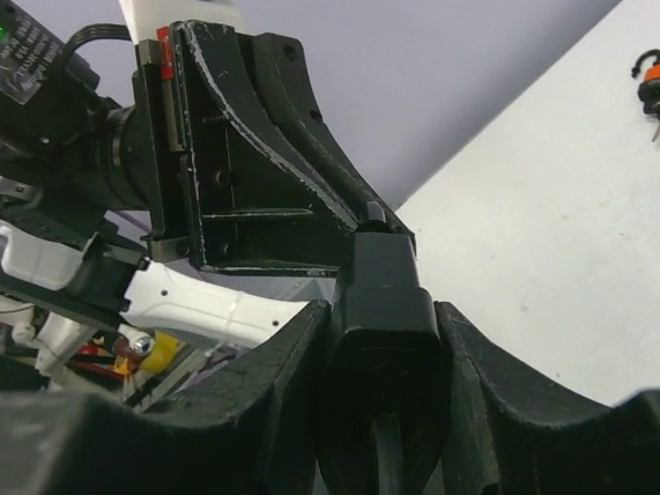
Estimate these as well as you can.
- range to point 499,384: 8.1 centimeters
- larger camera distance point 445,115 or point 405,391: point 445,115
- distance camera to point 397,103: 72.8 centimeters
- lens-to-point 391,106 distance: 72.9 centimeters
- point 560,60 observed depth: 69.5 centimeters
